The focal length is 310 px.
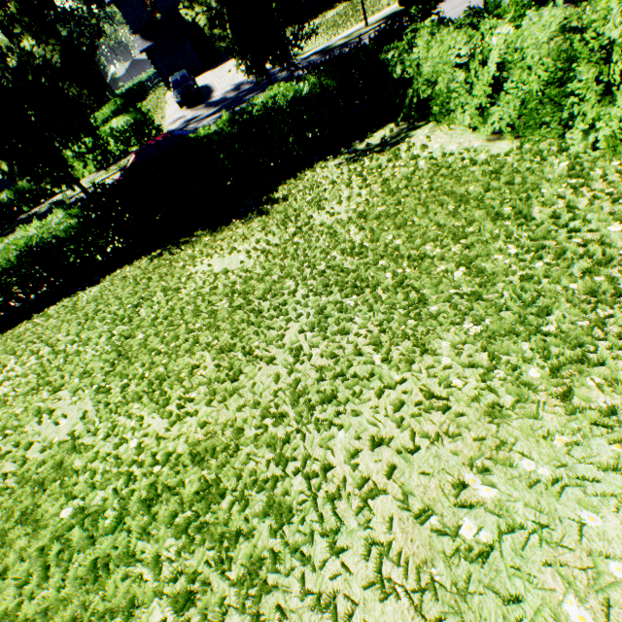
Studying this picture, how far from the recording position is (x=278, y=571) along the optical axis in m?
1.63

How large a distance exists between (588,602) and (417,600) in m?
0.66

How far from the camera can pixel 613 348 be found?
6.55ft

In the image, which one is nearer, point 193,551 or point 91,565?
point 193,551

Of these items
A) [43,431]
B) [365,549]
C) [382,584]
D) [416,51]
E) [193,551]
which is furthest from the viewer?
[416,51]

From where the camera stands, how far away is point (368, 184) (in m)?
5.67

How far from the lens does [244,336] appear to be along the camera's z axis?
3807 millimetres

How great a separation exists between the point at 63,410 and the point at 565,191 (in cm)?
686

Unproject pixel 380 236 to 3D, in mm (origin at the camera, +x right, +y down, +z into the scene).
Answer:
(960, -1027, 4297)

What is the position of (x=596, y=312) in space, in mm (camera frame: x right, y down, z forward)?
(2049, 10, 2234)

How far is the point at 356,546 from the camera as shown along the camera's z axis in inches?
66.8

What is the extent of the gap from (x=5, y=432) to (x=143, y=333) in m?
2.26

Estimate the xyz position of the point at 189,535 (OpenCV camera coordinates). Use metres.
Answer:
(-0.79, 1.45, 2.01)

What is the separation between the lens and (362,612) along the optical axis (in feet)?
4.90

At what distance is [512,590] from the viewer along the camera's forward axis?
1316 millimetres

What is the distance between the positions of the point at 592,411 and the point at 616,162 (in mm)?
3242

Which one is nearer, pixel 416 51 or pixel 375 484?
pixel 375 484

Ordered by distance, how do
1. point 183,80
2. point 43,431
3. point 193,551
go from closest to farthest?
1. point 193,551
2. point 43,431
3. point 183,80

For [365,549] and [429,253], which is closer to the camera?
[365,549]

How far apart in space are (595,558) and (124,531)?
265 cm

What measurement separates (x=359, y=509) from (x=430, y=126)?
24.4 ft

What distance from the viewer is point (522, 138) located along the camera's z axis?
439 cm

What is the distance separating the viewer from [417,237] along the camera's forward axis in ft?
12.9
